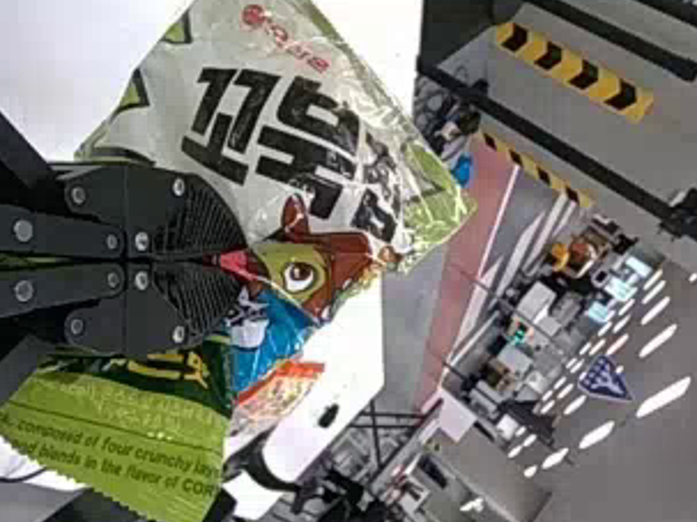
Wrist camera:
Taking depth into account, the green bag seen at 293,118 and point 553,382 are 10.15 metres apart.
Seen from the camera, point 81,392 lies at a depth of 0.21 metres.
Looking through the camera, point 316,93 is about 0.24 metres away.
Measured from the camera, the green bag seen at 293,118 is 0.23 metres away.
Looking at point 553,382 and point 553,93, what sits nearer the lens is point 553,93.
The estimated depth of point 463,378 from the camera is 8.19 metres.
Ranking point 33,295 and point 631,10 by depth, the farther comes out as point 631,10.
